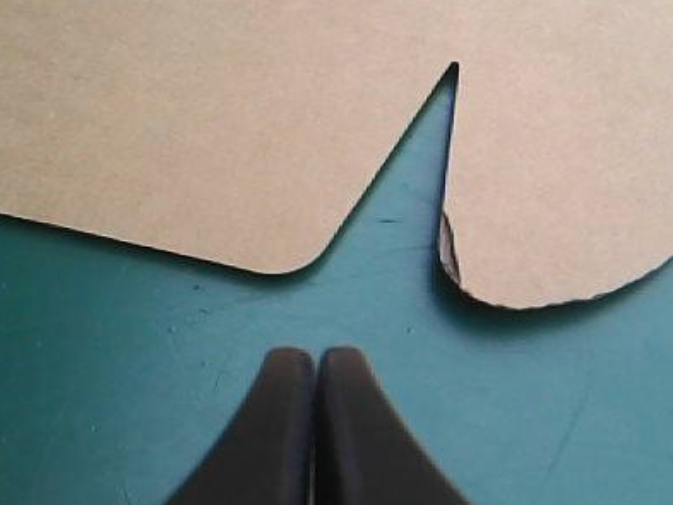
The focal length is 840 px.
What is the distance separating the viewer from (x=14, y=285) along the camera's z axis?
0.821 ft

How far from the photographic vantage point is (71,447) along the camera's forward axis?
0.23m

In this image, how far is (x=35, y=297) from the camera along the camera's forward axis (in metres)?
0.25

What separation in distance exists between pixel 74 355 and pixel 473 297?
4.68 inches

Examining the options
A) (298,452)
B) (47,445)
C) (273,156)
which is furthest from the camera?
(273,156)

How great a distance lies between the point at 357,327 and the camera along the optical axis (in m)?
0.25

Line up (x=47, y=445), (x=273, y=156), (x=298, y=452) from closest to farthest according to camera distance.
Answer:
(x=298, y=452)
(x=47, y=445)
(x=273, y=156)

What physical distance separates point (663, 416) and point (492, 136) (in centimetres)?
10.2

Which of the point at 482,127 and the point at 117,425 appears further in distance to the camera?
the point at 482,127

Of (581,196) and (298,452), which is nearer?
(298,452)

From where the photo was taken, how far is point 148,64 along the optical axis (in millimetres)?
285

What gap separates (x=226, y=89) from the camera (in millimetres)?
283

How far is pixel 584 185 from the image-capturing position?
0.28m

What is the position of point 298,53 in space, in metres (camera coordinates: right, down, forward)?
(-0.013, -0.070, 0.294)

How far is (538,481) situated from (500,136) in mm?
113

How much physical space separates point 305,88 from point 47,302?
110 millimetres

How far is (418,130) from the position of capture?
284mm

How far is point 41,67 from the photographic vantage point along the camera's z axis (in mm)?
281

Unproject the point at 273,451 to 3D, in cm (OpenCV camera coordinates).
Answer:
(-0.7, 2.1, 9.1)

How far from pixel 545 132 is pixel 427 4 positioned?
2.64 inches

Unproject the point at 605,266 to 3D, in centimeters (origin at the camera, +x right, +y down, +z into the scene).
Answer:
(8.4, 0.4, 26.9)

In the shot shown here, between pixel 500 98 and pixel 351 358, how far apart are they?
0.659ft

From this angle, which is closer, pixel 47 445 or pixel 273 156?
pixel 47 445
